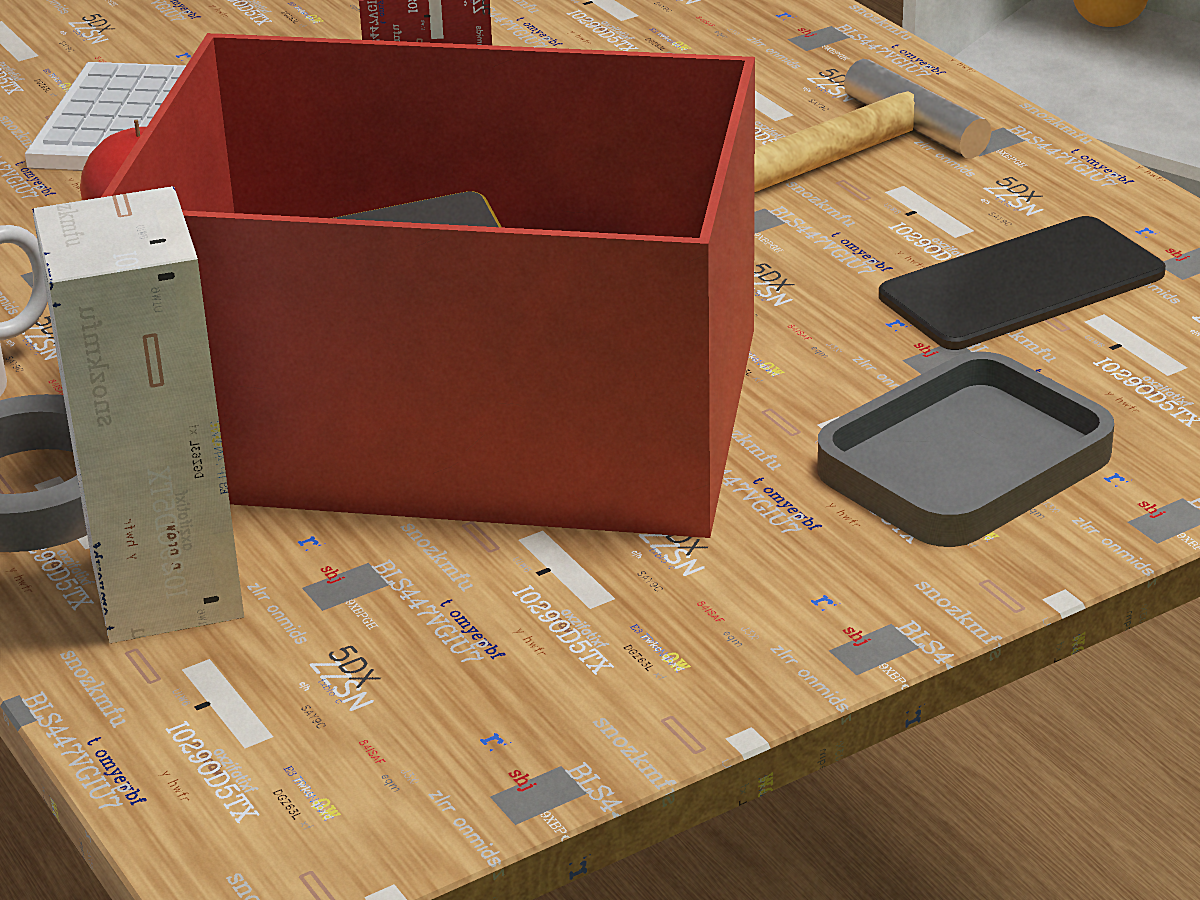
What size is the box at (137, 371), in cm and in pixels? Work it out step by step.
Actual size ≈ 21.3 cm
Opposite edges: (108, 197), (181, 629)
Size in pixels = √((181 - 108)² + (629 - 197)²) = 438 px
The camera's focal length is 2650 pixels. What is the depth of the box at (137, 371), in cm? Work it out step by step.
Distance = focal length · actual size / size in pixels = 2650 · 21.3 / 438 = 128.9 cm
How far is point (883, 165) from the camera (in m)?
1.656
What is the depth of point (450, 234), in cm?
125.8
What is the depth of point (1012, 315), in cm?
148.7
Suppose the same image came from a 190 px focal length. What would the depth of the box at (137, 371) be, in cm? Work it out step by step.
Distance = focal length · actual size / size in pixels = 190 · 21.3 / 438 = 9.2 cm
